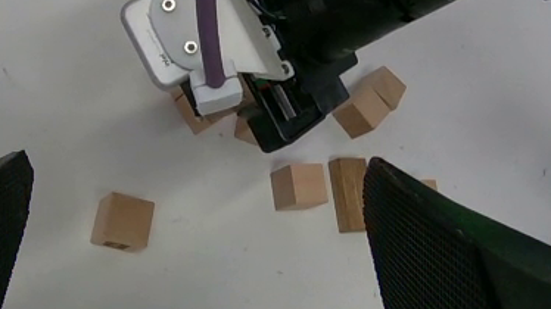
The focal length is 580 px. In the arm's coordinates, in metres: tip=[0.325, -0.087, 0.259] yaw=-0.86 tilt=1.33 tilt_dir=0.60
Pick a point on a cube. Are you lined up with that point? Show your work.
Cube: pixel (124, 217)
Spot straight below the gripper: (40, 272)
Error right in the picture ≈ 0.044 m
Error up in the picture ≈ 0.034 m
Picture right, in the arm's axes = (cos(yaw), sin(yaw)) = (cos(-0.86), sin(-0.86)) = (0.652, -0.758)
Picture up, in the arm's axes = (-sin(yaw), cos(yaw)) = (0.758, 0.652)
Move = error right · picture right + error up · picture up = 0.044 · (0.652, -0.758) + 0.034 · (0.758, 0.652) = (0.054, -0.011) m
New position = tip + move = (0.325, -0.087) + (0.054, -0.011) = (0.379, -0.098) m
Length of the move = √(0.054² + (-0.011)²) = 0.055 m
Lined up (within 0.02 m)? 0.055 ≥ 0.02, so no
